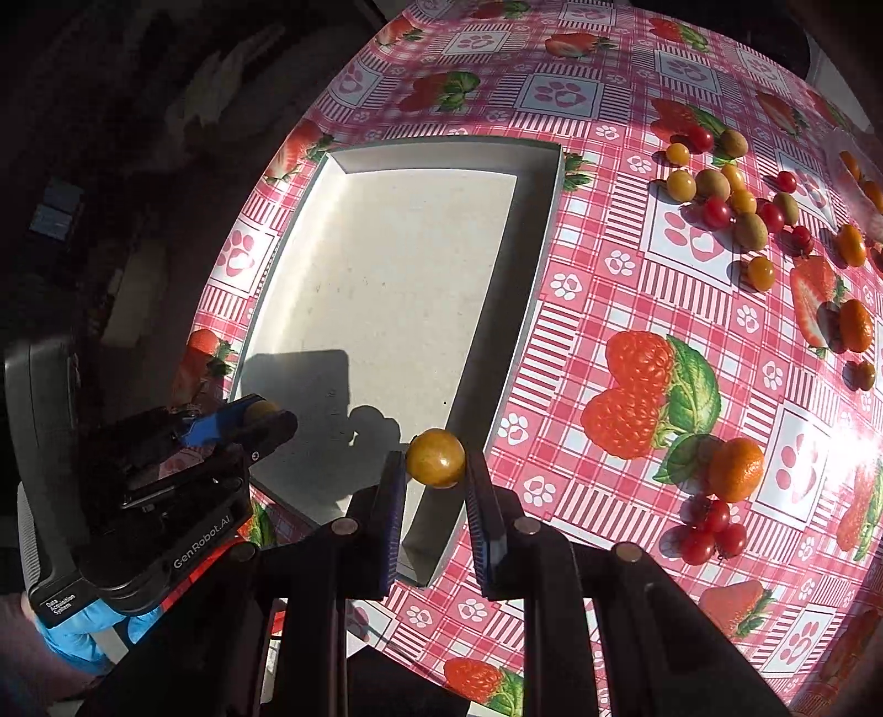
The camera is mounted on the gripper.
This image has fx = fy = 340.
Can the hand, opened 0.009 metres, get around the yellow cherry tomato? Yes or no?
Answer:
No.
depth check: the counter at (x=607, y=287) vs the yellow cherry tomato, which is farther
Answer in a sentence.
Answer:
The farther one is the counter.
